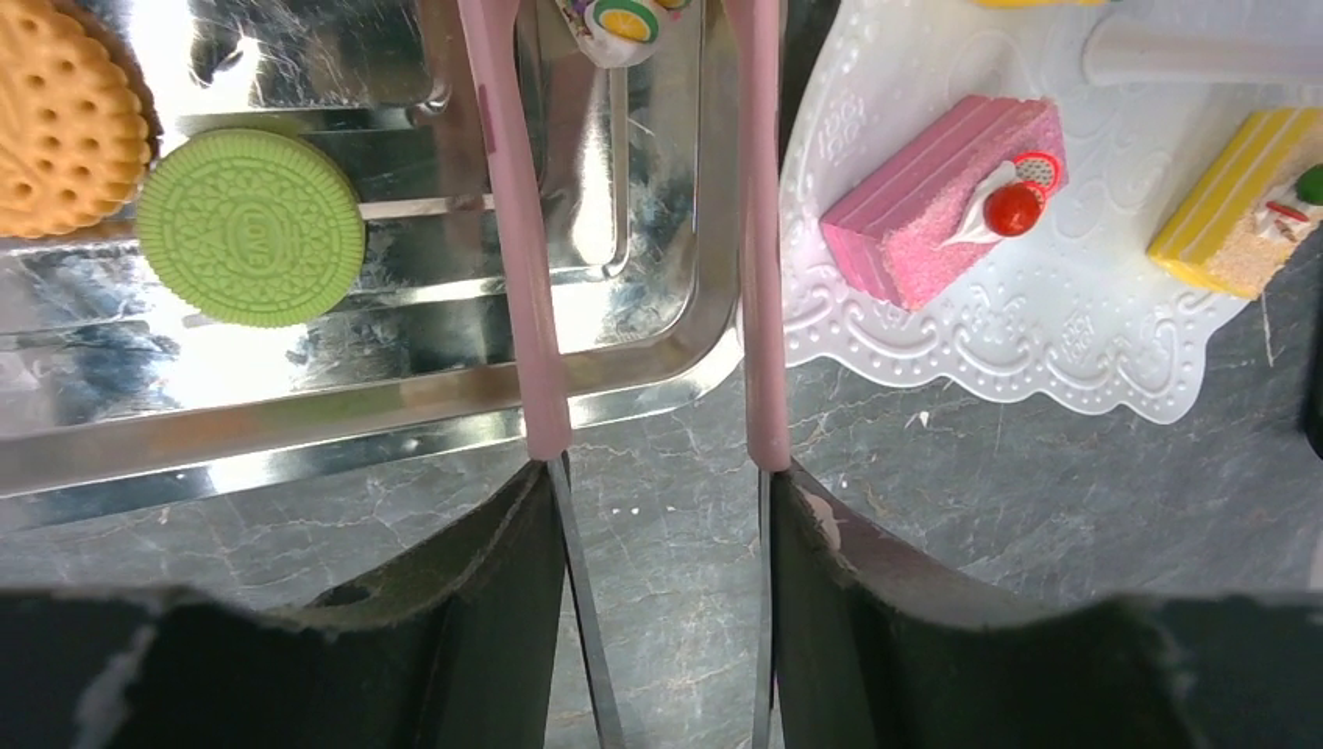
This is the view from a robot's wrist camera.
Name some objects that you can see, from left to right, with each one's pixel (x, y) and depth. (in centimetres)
- orange toy cracker: [74, 149], 12.9 cm
- silver metal tray: [116, 394], 16.1 cm
- green toy cookie: [250, 228], 15.0 cm
- pink toy cake slice: [900, 237], 18.3 cm
- white scalloped plate: [1074, 311], 27.3 cm
- yellow toy cake slice: [1244, 219], 24.2 cm

